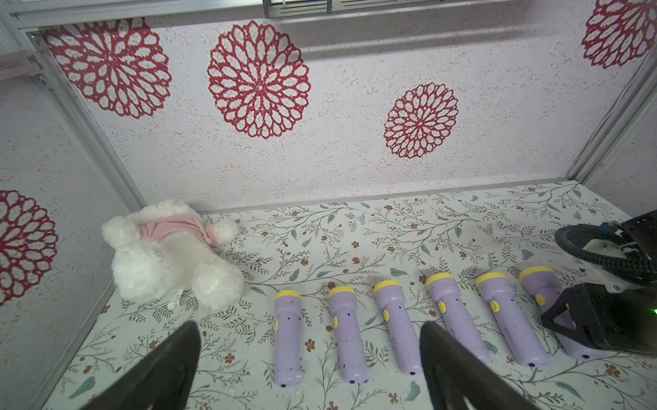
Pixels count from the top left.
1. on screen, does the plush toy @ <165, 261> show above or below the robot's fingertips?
above
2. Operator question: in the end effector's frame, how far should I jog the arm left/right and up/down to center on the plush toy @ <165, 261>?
19.8 cm to the left, 11.8 cm down
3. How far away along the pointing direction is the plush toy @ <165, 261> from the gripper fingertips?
18.2 cm
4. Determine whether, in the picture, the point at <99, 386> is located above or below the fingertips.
below
